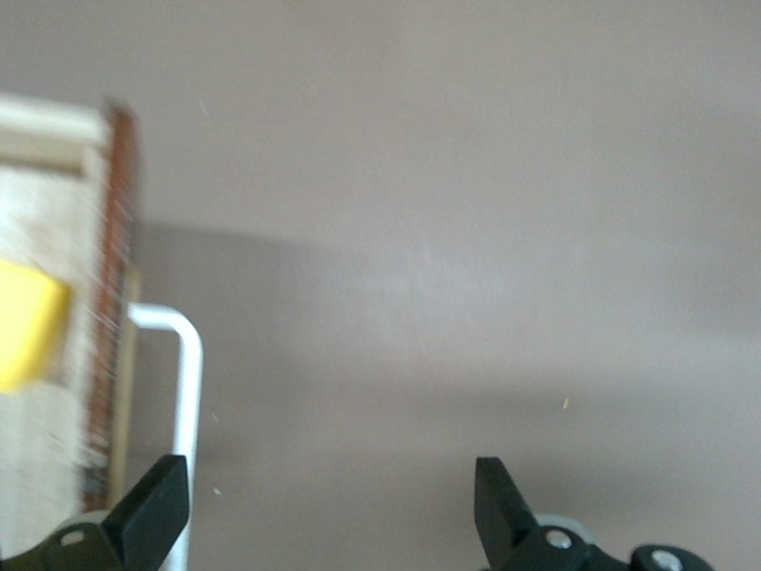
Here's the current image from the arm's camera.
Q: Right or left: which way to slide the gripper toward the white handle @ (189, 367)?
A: left
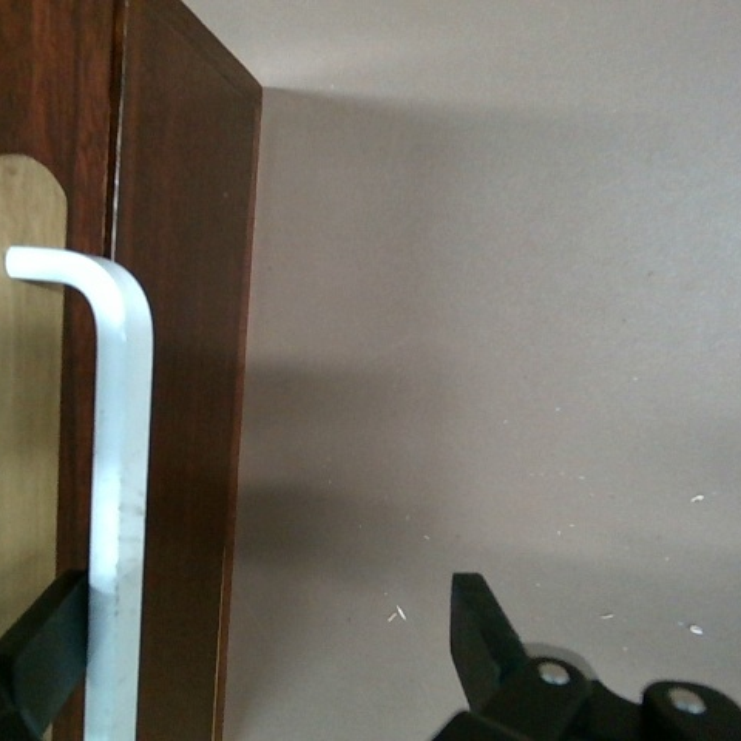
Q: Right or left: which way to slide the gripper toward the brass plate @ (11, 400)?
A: left
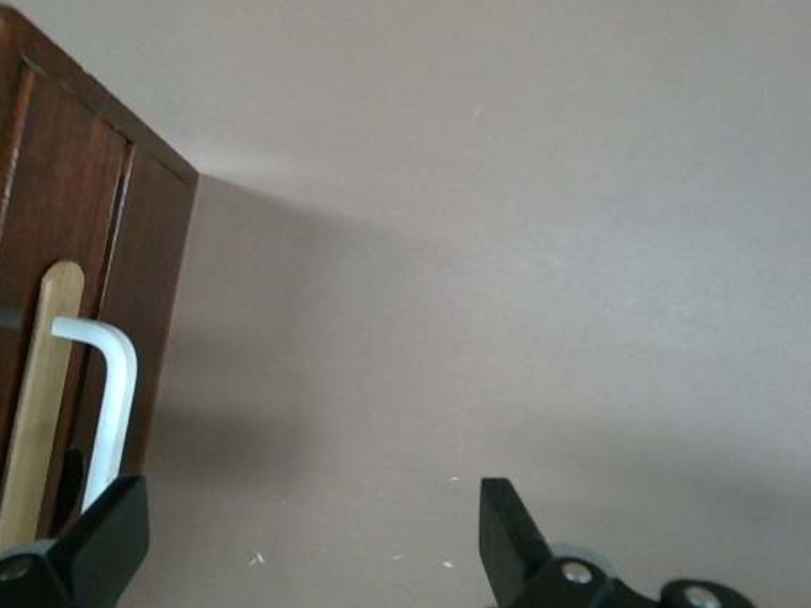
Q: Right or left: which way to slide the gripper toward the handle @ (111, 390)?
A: left
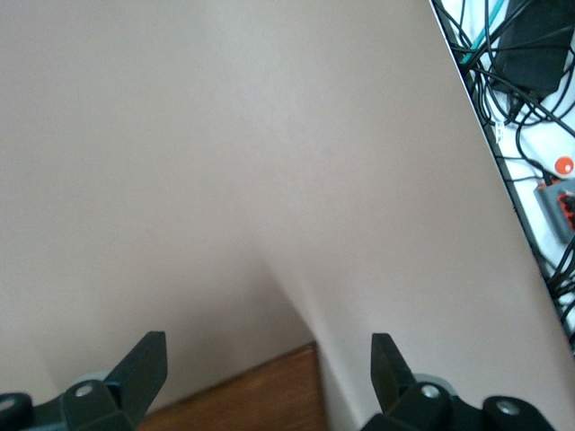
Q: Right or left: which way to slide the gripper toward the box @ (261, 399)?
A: left
